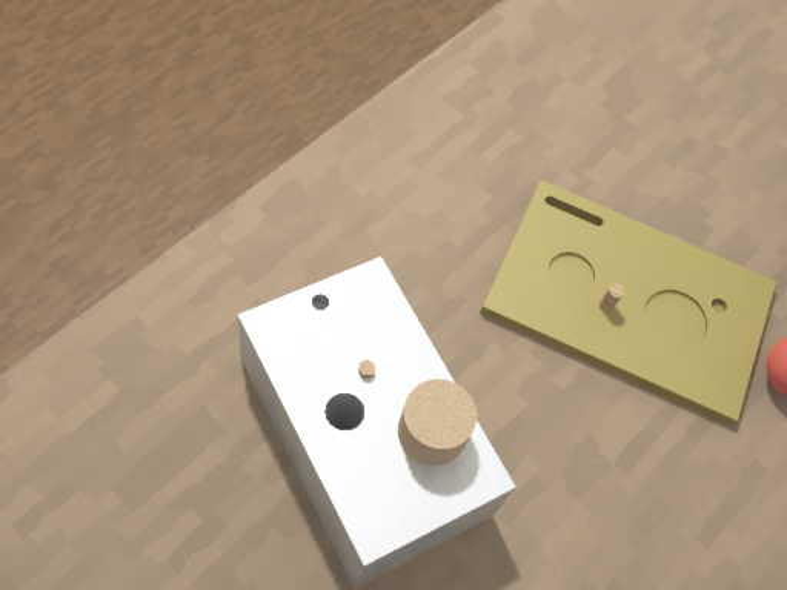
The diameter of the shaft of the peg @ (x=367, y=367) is 1.2 centimetres.
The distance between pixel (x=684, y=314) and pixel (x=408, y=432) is 29.9 centimetres.
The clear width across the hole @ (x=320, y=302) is 1.3 centimetres.
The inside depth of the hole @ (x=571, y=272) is 0.4 centimetres.
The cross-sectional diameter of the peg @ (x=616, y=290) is 1.2 centimetres.
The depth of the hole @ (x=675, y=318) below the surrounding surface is 0.4 centimetres.
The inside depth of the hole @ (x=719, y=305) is 0.6 centimetres.
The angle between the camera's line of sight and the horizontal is 62°.
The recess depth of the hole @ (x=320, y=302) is 1.4 centimetres.
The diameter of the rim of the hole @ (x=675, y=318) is 5.3 centimetres.
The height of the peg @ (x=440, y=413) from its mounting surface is 3.5 centimetres.
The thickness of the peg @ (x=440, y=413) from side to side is 4.7 centimetres.
